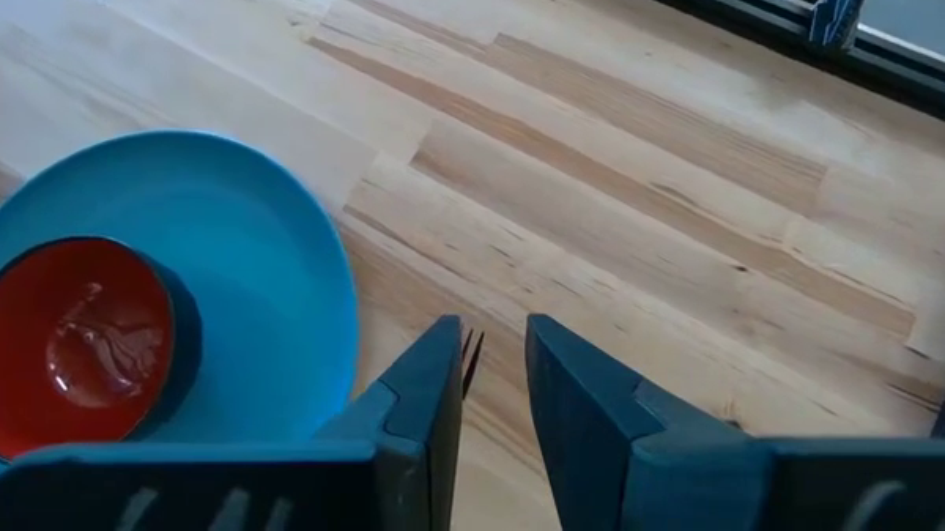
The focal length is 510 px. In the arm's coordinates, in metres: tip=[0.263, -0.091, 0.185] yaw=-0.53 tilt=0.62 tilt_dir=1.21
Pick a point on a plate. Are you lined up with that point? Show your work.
Plate: at (180, 193)
Spot straight below the gripper: (507, 364)
Error right in the image ≈ -0.220 m
Error up in the image ≈ 0.114 m
Image right, in the arm's axes = (cos(yaw), sin(yaw)) = (cos(-0.53), sin(-0.53)) = (0.863, -0.506)
Image up, in the arm's axes = (-sin(yaw), cos(yaw)) = (0.506, 0.863)
Move = error right * image right + error up * image up = -0.220 * (0.863, -0.506) + 0.114 * (0.506, 0.863) = (-0.132, 0.210) m
New position = tip + move = (0.263, -0.091) + (-0.132, 0.210) = (0.131, 0.119) m
Length of the move = sqrt((-0.132)^2 + 0.210^2) = 0.248 m
Lined up (within 0.02 m)? 0.248 >= 0.02, so no
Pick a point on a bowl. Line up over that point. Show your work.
Bowl: at (79, 356)
Spot straight below the gripper: (507, 364)
Error right in the image ≈ -0.253 m
Error up in the image ≈ 0.003 m
Image right, in the arm's axes = (cos(yaw), sin(yaw)) = (cos(-0.53), sin(-0.53)) = (0.863, -0.506)
Image up, in the arm's axes = (-sin(yaw), cos(yaw)) = (0.506, 0.863)
Move = error right * image right + error up * image up = -0.253 * (0.863, -0.506) + 0.003 * (0.506, 0.863) = (-0.217, 0.131) m
New position = tip + move = (0.263, -0.091) + (-0.217, 0.131) = (0.046, 0.040) m
Length of the move = sqrt((-0.217)^2 + 0.131^2) = 0.253 m
Lined up before moving (within 0.02 m)? 0.253 >= 0.02, so no
